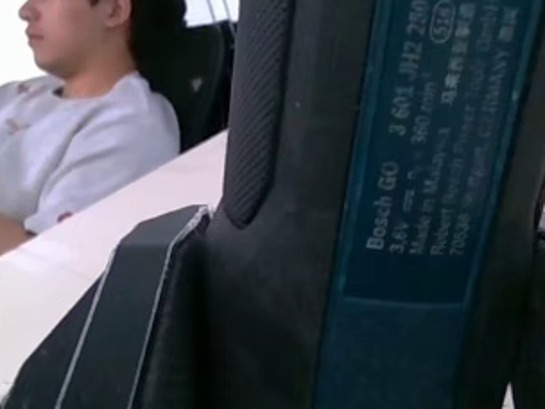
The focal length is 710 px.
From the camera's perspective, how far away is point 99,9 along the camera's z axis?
1043mm

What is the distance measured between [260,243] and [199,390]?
23mm

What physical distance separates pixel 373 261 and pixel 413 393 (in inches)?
0.64

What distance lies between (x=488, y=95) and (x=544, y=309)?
0.081ft

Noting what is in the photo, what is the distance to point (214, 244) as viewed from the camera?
3.06 inches

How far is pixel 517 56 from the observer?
0.204ft

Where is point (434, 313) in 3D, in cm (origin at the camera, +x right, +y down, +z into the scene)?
(1.6, 1.1, 7.1)

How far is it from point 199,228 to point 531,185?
3.8cm

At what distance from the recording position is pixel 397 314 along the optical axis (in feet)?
0.23

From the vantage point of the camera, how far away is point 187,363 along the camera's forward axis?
2.98 inches

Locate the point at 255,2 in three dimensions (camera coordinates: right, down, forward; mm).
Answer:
(-2, -19, 66)

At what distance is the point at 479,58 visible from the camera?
0.203 ft

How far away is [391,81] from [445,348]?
29mm

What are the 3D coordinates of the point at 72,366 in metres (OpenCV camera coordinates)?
(-0.018, 0.014, 0.062)

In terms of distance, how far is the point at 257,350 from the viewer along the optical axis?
74 millimetres

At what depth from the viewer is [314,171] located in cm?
6.6

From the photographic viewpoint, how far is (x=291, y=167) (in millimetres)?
67
